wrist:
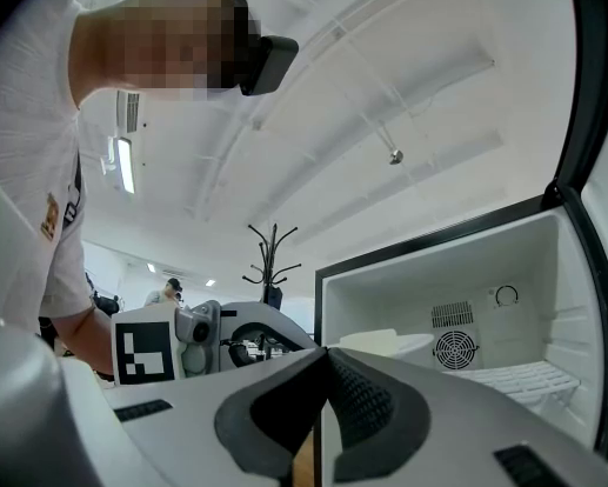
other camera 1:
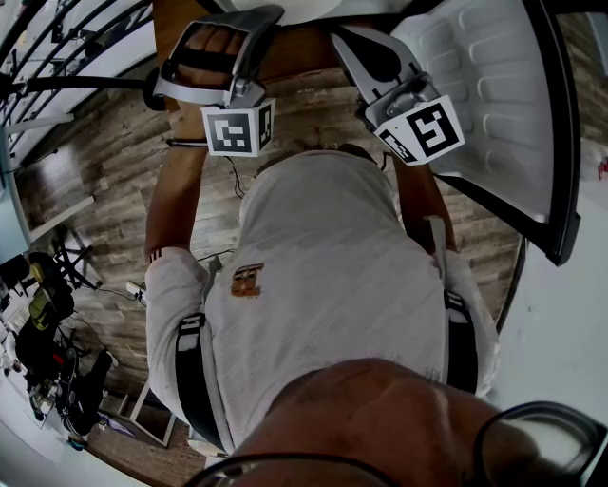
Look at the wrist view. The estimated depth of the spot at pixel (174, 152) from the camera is 292 centimetres.
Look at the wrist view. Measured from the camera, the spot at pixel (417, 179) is 316 centimetres away.
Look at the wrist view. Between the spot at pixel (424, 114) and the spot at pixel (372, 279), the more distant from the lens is the spot at pixel (424, 114).
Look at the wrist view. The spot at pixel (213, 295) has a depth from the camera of 578 centimetres.
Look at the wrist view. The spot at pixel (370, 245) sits 513 centimetres from the camera.
